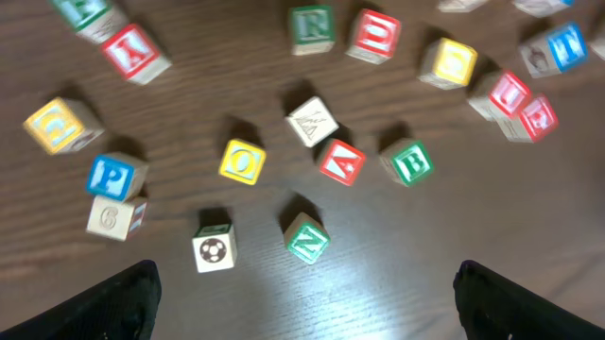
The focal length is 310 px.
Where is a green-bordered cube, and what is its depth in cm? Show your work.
Pixel: (312, 18)
Edge pixels: (291, 31), (334, 28)
Size in the image = √((334 − 291)² + (31 − 28)²) = 43 px
True size ≈ 3.3 cm
Depth = focal length × true size ÷ size in the image = 310 × 3.3 ÷ 43 = 23.8 cm
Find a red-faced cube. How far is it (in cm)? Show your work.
Pixel: (343, 159)
Edge pixels: (323, 153), (359, 171)
Size in the image = √((359 − 323)² + (171 − 153)²) = 40 px
True size ≈ 3.4 cm
Depth = focal length × true size ÷ size in the image = 310 × 3.4 ÷ 40 = 26.4 cm
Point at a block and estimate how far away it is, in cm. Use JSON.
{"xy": [63, 127], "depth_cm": 22.6}
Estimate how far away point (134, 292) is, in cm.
8.3
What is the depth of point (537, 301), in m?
0.065
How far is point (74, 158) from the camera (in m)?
0.258
